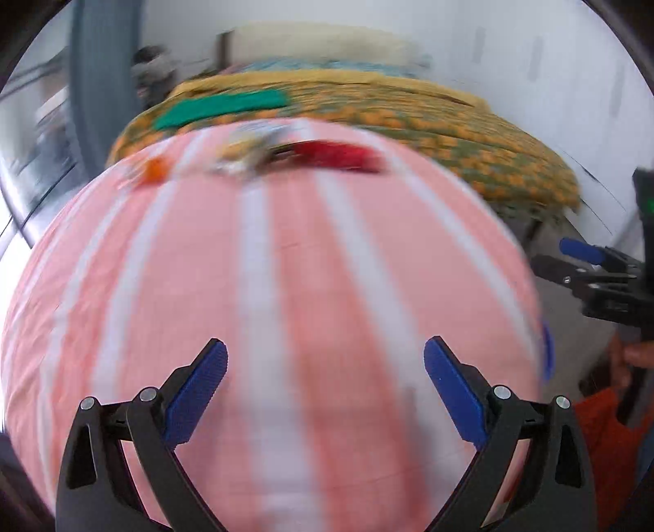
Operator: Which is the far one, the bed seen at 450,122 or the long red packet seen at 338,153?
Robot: The bed
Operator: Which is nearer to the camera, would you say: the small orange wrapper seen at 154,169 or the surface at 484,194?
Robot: The small orange wrapper seen at 154,169
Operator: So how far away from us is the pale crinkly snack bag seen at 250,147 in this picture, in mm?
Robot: 248 mm
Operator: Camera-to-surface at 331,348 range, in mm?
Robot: 142 mm
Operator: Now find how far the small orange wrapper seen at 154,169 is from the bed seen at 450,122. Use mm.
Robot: 747 mm
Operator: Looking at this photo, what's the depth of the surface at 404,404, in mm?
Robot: 121 mm
